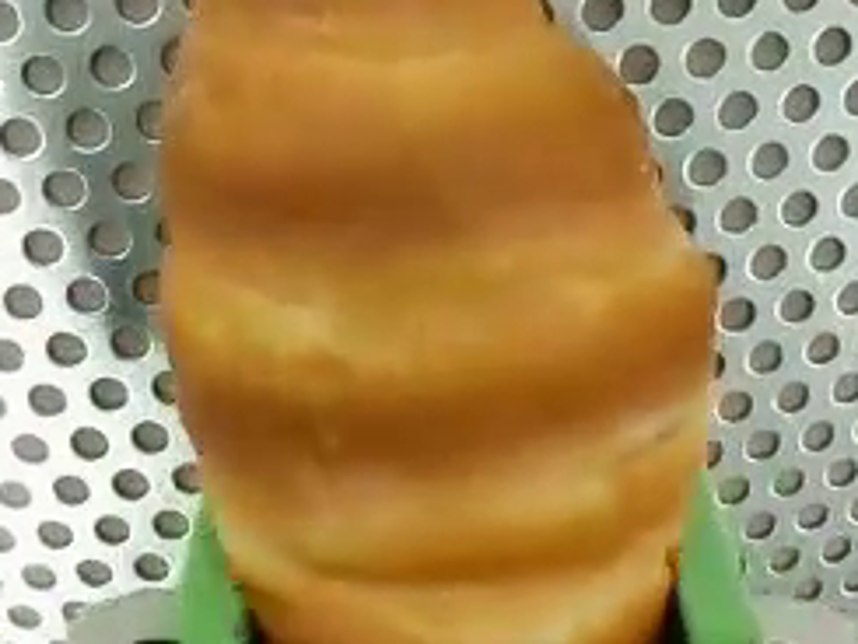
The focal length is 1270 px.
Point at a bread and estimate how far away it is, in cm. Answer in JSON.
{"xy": [436, 292], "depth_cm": 10.5}
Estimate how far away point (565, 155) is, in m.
0.109
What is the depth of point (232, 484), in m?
0.112
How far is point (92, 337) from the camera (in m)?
0.153
